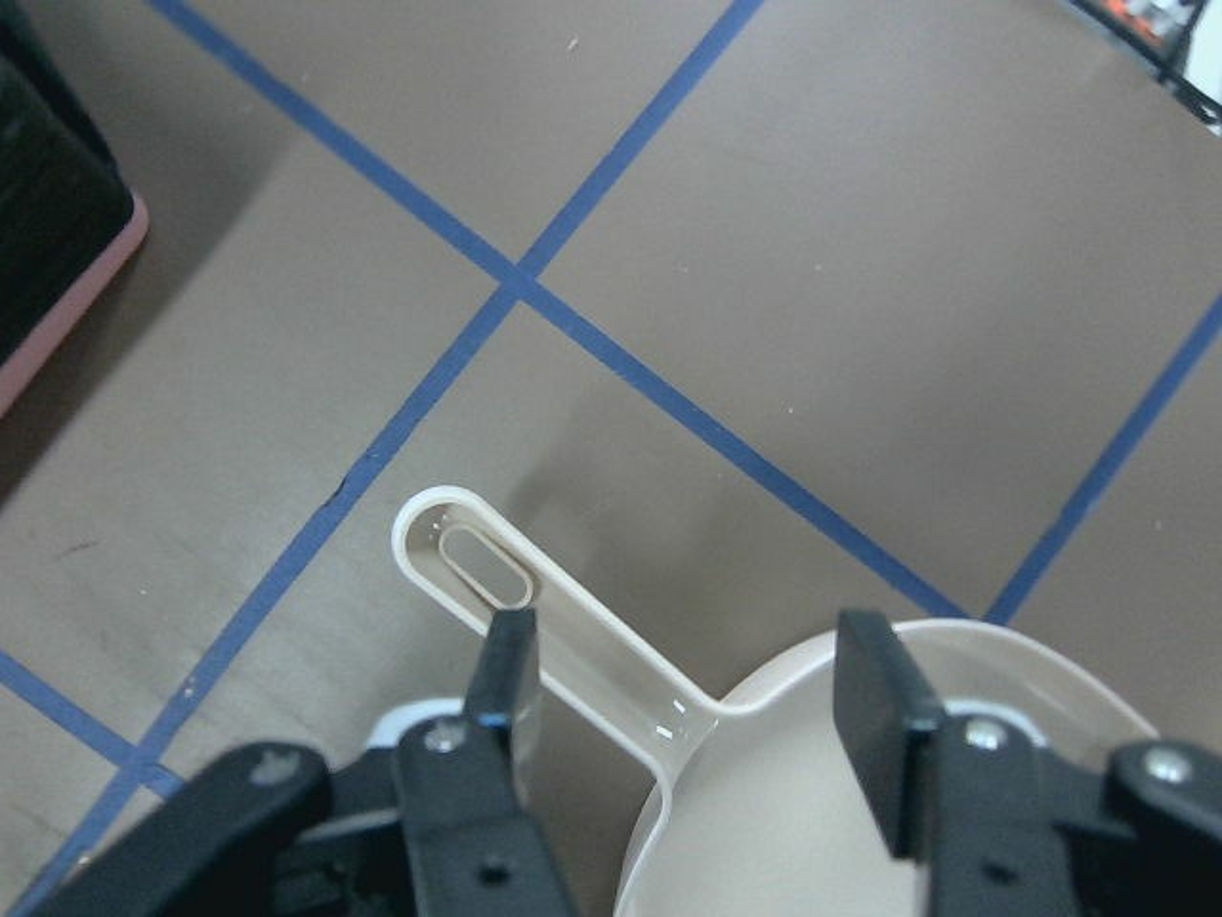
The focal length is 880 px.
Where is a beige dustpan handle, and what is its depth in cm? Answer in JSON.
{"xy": [455, 549], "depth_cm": 33.0}
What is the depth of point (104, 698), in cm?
32.3
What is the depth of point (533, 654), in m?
0.134
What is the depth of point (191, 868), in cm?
8.3
